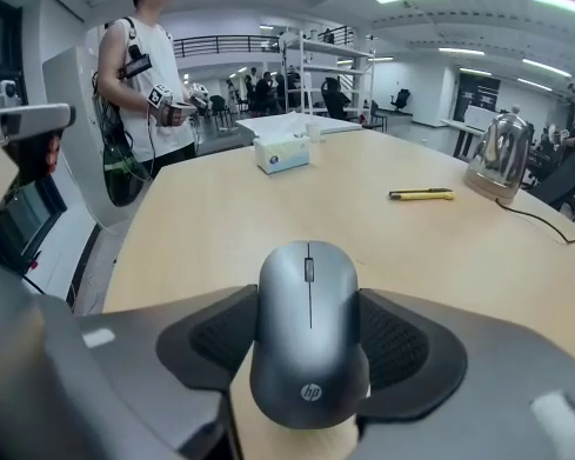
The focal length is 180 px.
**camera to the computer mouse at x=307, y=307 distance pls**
9.2 cm.

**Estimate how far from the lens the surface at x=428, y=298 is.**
16.7 cm.

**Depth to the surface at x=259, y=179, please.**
42.9 cm.

